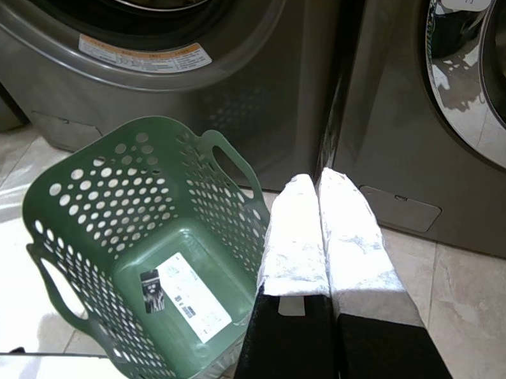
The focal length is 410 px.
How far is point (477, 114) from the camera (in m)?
0.563
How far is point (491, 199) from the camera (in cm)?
72.9
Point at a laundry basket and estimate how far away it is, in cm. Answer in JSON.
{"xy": [141, 252], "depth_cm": 88.8}
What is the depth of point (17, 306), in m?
0.834
